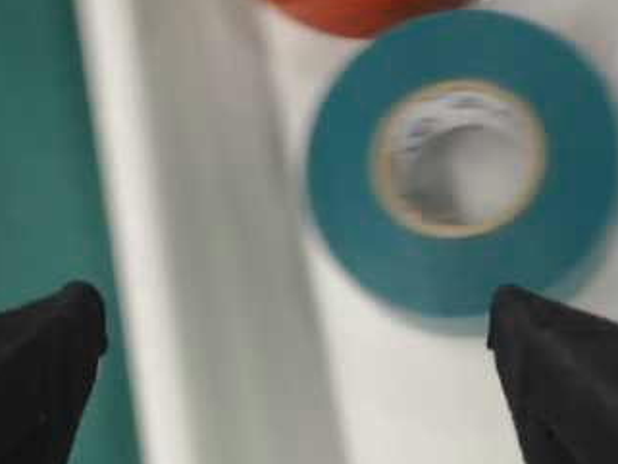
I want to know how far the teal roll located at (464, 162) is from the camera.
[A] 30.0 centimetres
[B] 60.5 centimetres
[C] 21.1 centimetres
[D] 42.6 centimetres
[A] 30.0 centimetres
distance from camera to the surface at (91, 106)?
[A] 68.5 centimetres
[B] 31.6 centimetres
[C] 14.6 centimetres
[B] 31.6 centimetres
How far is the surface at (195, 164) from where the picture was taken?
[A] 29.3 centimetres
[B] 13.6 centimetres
[A] 29.3 centimetres
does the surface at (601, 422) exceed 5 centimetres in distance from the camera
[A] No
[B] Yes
[B] Yes
